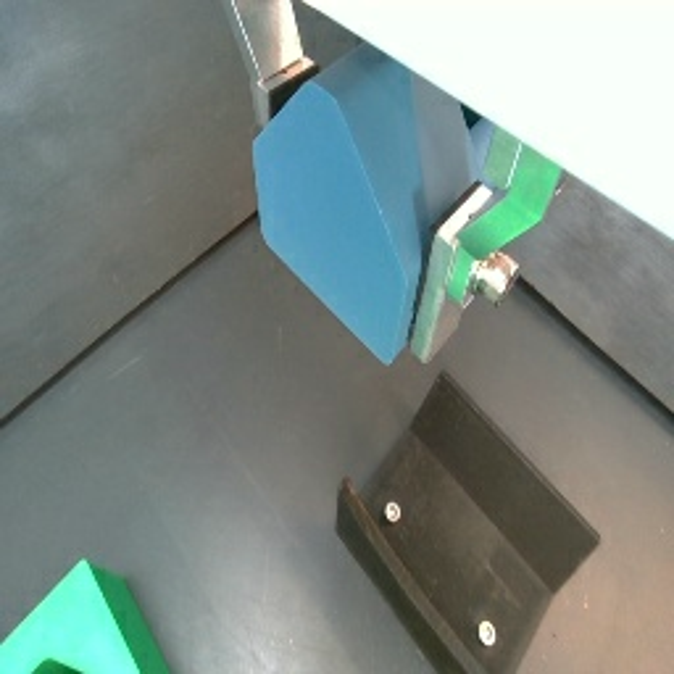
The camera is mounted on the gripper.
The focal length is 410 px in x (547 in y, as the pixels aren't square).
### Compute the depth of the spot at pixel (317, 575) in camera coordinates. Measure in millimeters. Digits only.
266

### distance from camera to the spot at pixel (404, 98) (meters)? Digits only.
0.122

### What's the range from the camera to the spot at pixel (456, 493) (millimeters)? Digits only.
281

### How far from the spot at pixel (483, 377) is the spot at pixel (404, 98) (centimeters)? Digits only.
23.8

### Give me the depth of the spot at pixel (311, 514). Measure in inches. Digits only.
11.1

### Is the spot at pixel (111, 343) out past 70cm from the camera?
No

